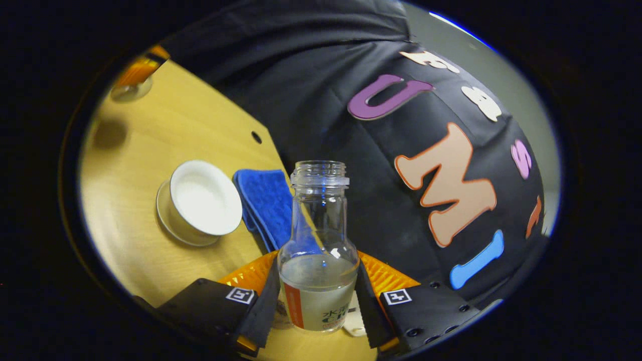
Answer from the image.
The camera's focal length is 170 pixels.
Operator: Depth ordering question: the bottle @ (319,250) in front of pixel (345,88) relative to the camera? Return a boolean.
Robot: true
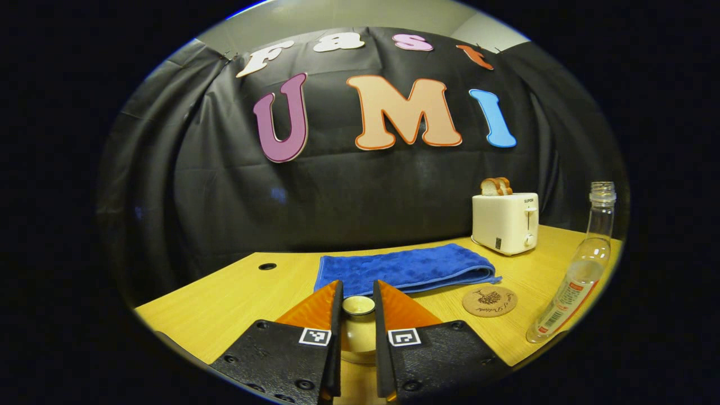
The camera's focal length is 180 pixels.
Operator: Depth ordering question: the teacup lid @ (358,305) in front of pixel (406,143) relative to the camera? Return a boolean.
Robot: true
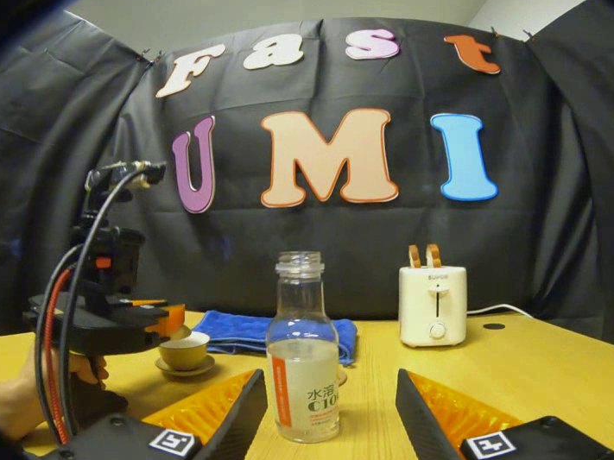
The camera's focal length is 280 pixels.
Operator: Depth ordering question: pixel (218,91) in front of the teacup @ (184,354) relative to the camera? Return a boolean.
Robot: false
